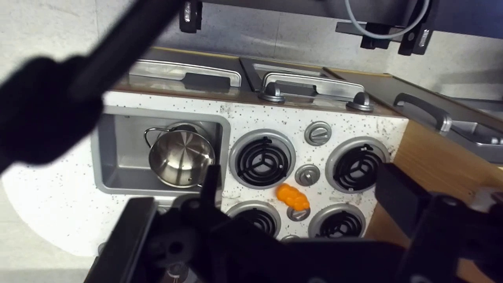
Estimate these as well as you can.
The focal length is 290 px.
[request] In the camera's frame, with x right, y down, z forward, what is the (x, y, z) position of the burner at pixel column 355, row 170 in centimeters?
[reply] (21.9, 5.9, 60.3)
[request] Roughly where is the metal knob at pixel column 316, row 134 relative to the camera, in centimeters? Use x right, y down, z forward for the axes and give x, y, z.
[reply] (12.9, -1.5, 56.2)
